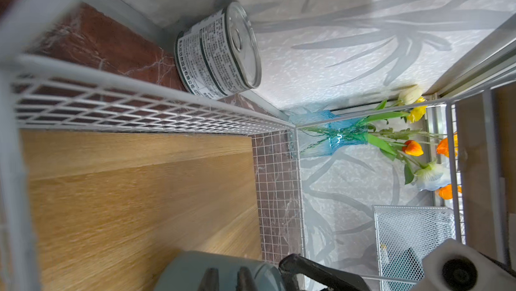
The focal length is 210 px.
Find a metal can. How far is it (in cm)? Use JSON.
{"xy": [218, 60], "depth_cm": 18.8}
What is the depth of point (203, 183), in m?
0.216
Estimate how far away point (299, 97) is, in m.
0.537
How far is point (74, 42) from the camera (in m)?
0.128
